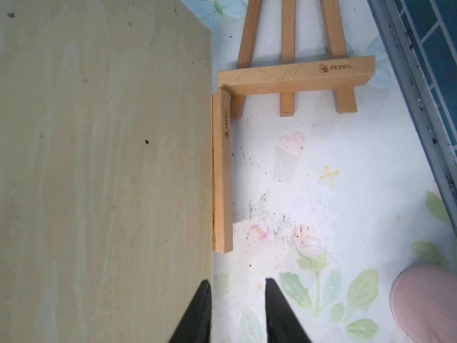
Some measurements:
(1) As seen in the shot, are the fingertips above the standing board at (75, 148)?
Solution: No.
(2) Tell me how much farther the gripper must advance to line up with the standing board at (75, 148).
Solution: 65 mm.
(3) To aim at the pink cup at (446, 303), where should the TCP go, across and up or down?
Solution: Right by 203 mm; down by 94 mm.
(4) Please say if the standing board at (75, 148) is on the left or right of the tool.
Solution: Left.
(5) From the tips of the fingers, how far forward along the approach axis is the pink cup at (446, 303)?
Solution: 52 mm.
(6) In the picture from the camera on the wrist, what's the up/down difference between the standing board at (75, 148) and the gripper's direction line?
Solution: Up by 44 mm.
